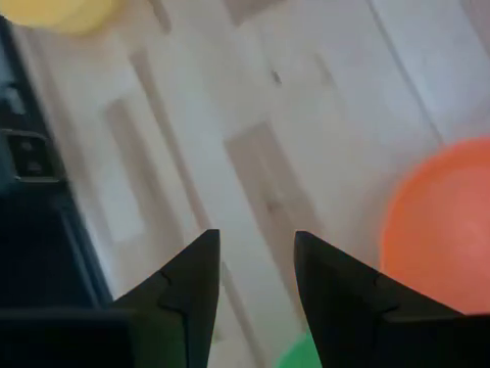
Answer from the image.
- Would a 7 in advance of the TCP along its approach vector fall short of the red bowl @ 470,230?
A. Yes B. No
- B
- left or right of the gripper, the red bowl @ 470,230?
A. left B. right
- B
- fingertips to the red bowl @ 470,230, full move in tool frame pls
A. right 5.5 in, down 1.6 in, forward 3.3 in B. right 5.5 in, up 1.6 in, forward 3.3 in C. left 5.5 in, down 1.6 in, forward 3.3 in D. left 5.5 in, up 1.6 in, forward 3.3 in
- A
